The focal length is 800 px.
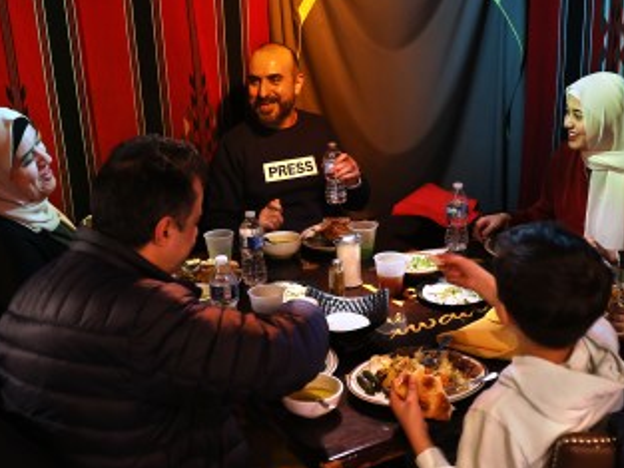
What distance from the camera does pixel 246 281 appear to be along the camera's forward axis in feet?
9.46

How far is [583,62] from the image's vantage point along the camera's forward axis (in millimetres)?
3822

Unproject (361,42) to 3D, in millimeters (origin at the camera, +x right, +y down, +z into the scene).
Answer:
(272, -1048, 4358)

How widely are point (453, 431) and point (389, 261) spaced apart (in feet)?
2.68

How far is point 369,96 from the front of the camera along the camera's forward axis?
4.45 metres

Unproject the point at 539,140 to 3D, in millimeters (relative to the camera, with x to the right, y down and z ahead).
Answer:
(1189, -491, 4179)

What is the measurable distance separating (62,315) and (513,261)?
96 cm

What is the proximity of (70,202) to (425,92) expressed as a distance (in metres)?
2.00

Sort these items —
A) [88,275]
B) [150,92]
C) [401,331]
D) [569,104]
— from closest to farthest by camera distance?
[88,275]
[401,331]
[569,104]
[150,92]

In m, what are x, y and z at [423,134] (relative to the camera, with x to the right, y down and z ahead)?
(0.63, -0.57, 4.52)

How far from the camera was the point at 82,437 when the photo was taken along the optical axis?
165 cm

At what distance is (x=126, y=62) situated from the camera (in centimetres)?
386

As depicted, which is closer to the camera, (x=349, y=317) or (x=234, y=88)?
(x=349, y=317)

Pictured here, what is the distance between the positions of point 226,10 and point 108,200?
256 cm

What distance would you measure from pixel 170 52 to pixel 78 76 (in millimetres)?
474

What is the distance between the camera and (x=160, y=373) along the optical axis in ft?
5.29

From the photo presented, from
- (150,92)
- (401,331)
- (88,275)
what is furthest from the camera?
(150,92)

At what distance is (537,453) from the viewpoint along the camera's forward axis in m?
1.64

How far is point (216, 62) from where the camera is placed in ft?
13.5

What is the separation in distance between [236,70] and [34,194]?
5.24 ft

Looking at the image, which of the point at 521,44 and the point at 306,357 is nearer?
the point at 306,357

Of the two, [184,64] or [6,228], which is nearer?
[6,228]

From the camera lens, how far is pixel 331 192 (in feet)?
12.4
